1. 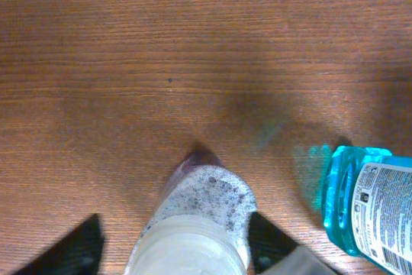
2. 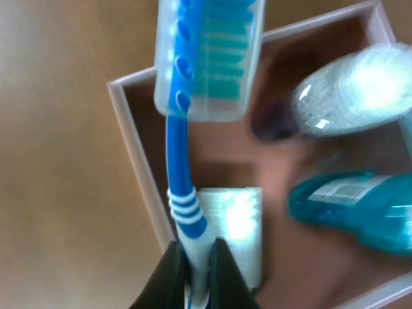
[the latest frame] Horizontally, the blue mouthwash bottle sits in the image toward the right.
